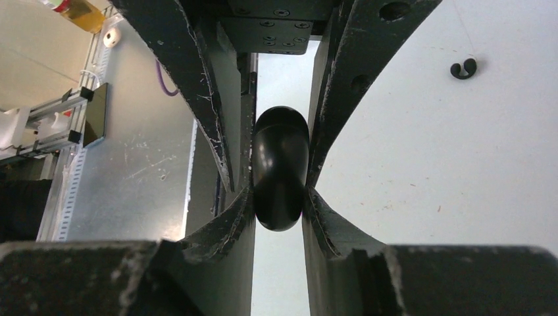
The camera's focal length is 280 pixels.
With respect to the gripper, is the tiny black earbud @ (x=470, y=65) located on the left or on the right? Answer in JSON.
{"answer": "right"}

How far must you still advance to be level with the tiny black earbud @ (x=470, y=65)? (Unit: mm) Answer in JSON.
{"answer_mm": 214}

